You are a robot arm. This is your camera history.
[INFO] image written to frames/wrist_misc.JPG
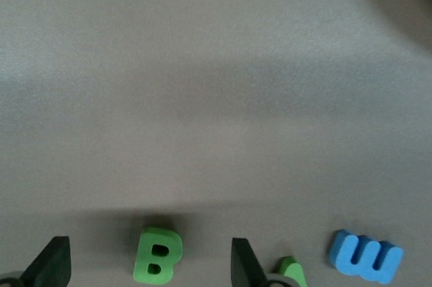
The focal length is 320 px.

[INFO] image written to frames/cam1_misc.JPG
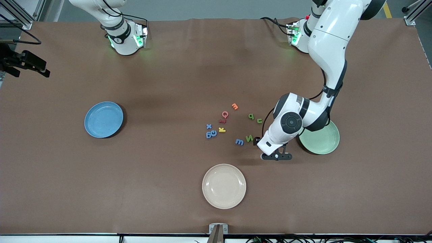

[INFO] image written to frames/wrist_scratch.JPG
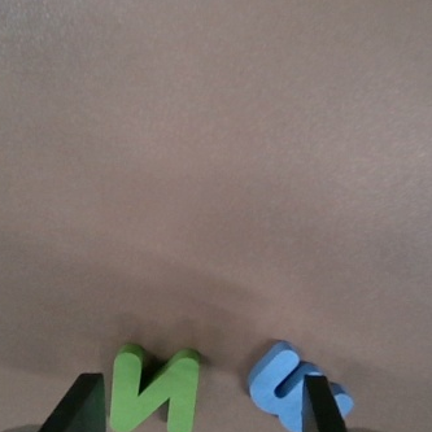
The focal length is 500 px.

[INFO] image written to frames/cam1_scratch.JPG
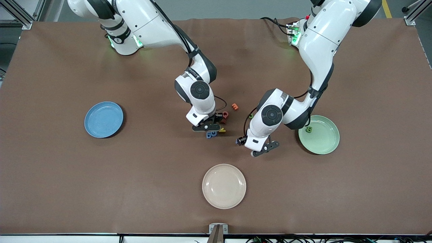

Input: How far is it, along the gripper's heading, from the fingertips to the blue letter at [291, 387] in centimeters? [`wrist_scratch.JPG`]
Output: 1.8 cm
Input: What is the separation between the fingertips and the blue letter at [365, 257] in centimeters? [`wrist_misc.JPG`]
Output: 12.5 cm
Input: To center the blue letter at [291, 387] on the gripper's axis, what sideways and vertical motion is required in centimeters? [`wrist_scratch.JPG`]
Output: right by 3.1 cm; up by 0.2 cm
